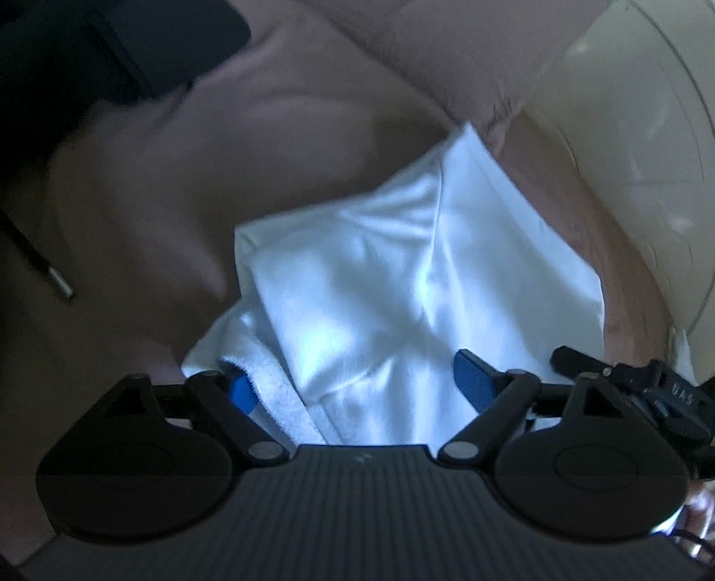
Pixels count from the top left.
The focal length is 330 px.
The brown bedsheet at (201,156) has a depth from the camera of 0.154 meters.
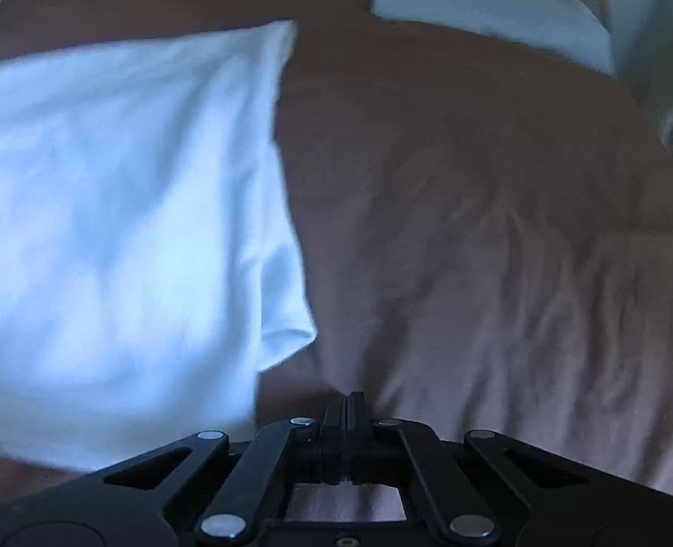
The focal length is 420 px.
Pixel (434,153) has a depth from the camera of 0.214 meters.
